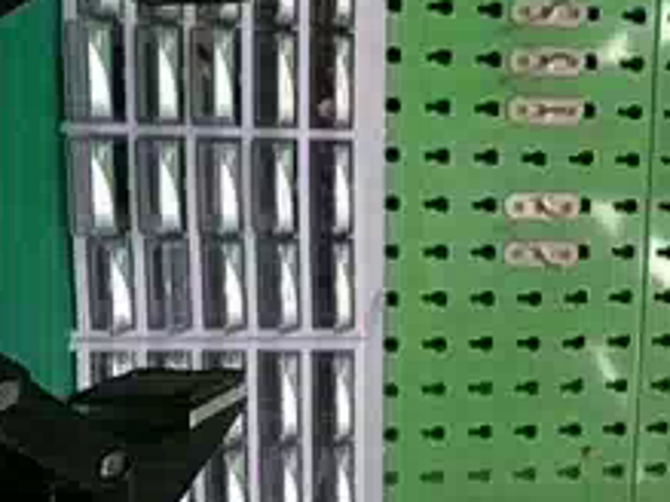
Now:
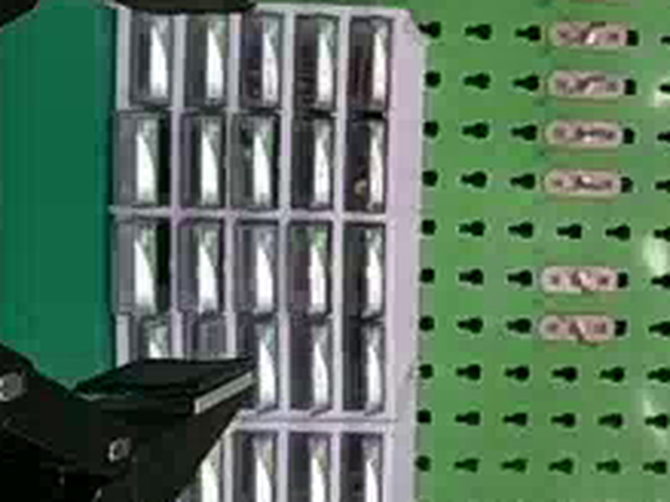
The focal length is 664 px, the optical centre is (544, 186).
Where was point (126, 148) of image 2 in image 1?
[78, 61]
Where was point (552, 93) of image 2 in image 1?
[515, 19]
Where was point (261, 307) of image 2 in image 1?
[226, 227]
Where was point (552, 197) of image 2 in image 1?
[516, 124]
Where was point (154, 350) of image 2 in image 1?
[115, 272]
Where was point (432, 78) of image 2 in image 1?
[394, 3]
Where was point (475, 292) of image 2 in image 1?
[440, 219]
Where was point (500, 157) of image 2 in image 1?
[464, 84]
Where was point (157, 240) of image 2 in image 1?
[114, 158]
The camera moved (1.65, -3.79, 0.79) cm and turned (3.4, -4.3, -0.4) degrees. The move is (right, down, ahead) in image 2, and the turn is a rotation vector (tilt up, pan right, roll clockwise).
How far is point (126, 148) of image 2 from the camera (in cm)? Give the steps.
Match in image 1: (78, 61)
Lens distortion: too large to triangulate
Depth by eye ≈ 54.6 cm
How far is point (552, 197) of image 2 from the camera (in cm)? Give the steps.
Match in image 1: (516, 124)
Lens distortion: small
Without the rotation = (516, 124) rotated by (-3.4, 4.3, 0.4) degrees = (566, 164)
Shift in y = 164 − 197 = -33 px
Pixels from centre = 164 − 186 = -22 px
Depth = (focal length × move down − pixels from centre × move ahead) ÷ shift = (664 × (-3.79) − (-22) × 0.79) ÷ (-33) = (-2516.56 − (-17.38)) ÷ (-33) = -2499.18 ÷ (-33) = 75.7 cm
